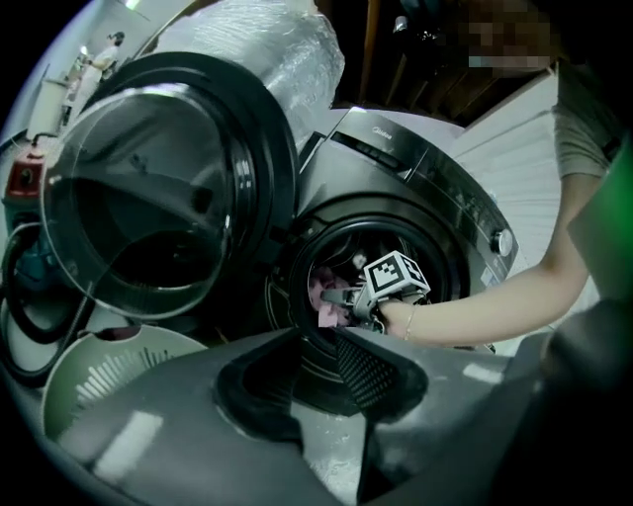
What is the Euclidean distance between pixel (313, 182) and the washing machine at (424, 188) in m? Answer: About 0.23 m.
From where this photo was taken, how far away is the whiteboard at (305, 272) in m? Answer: I don't see the whiteboard anywhere in the frame.
